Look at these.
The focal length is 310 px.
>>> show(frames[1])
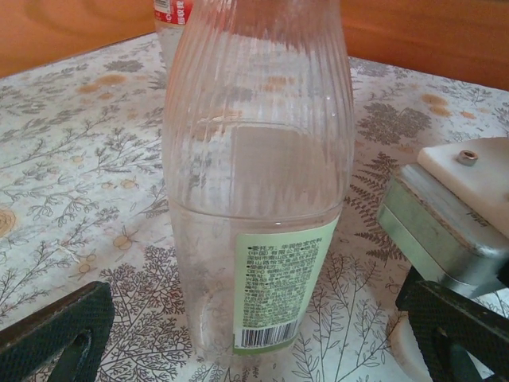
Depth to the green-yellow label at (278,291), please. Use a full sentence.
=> The green-yellow label at (278,291) appears at a camera distance of 0.111m.
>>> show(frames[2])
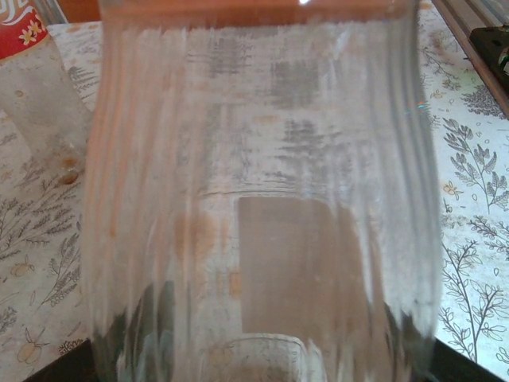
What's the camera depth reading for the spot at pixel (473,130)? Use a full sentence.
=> From the viewpoint of this photo, the spot at pixel (473,130) is 0.275m away.
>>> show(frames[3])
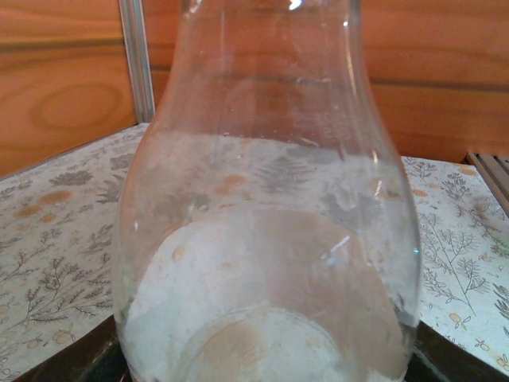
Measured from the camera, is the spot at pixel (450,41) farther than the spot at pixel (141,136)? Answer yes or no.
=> No
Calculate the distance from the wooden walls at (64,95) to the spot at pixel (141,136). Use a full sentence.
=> As the crow flies, the wooden walls at (64,95) to the spot at pixel (141,136) is 0.161m.
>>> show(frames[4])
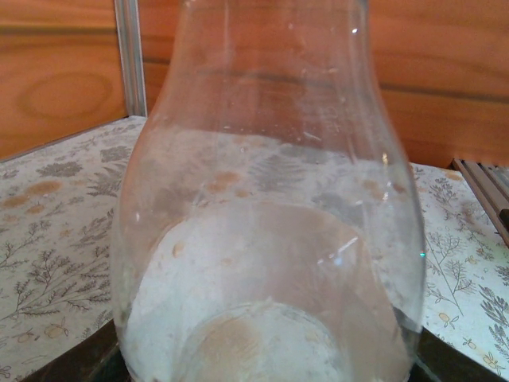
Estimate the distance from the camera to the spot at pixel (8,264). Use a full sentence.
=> The range from the camera to the spot at pixel (8,264) is 0.287m.
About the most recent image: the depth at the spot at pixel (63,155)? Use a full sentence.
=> The spot at pixel (63,155) appears at a camera distance of 0.513m.
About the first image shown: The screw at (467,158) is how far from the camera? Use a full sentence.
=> The screw at (467,158) lies at roughly 0.095m from the camera.
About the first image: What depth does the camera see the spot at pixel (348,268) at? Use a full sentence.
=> The depth of the spot at pixel (348,268) is 0.225m.
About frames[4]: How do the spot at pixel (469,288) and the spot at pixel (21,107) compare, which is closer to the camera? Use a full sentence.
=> Between the spot at pixel (21,107) and the spot at pixel (469,288), the nearer to the camera turns out to be the spot at pixel (469,288).
